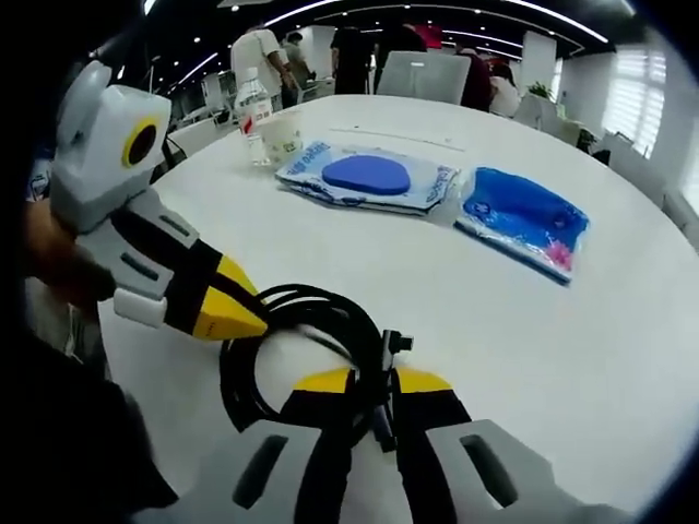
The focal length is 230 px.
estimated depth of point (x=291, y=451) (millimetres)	48
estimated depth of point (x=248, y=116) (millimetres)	271
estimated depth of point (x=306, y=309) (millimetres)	160
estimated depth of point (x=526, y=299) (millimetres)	166
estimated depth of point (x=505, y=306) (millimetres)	164
